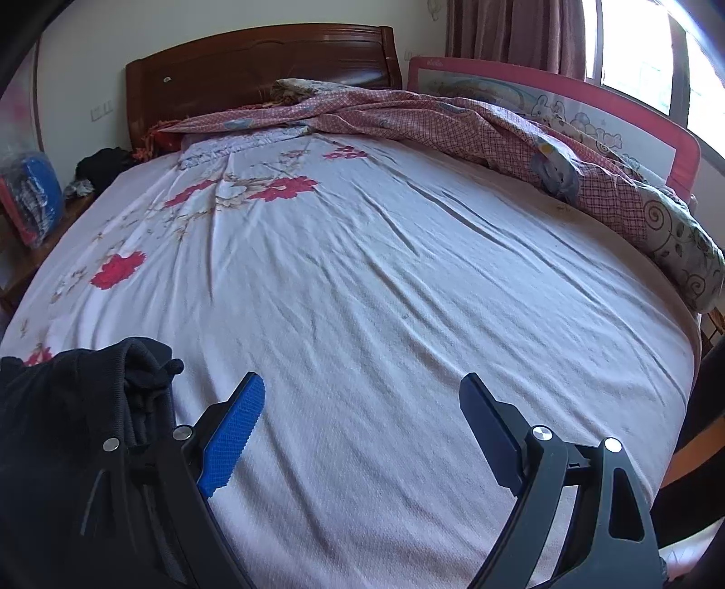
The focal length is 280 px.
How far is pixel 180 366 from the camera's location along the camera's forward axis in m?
0.120

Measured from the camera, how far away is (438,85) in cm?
129.7

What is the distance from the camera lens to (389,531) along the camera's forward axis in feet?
0.359

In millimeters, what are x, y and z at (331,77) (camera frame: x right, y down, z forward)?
(-206, -1467, 1371)

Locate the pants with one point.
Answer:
[68, 398]

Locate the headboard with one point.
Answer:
(254, 59)

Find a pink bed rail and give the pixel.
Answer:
(566, 104)

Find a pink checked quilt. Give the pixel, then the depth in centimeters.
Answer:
[453, 122], 52.9 centimeters

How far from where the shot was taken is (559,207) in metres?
0.377

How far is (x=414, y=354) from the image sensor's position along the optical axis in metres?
0.192

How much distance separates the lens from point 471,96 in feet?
3.769

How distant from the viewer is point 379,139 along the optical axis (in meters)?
0.658

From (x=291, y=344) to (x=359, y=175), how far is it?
360 millimetres

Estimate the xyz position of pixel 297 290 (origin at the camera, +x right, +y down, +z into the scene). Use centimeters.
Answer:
(-5.7, -1.1, 23.8)

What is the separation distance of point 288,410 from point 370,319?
0.305 feet

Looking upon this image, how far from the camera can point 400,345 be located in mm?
197

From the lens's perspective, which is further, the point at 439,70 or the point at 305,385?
the point at 439,70

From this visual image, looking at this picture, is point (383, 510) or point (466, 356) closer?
point (383, 510)

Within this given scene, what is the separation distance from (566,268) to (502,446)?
29.2 centimetres
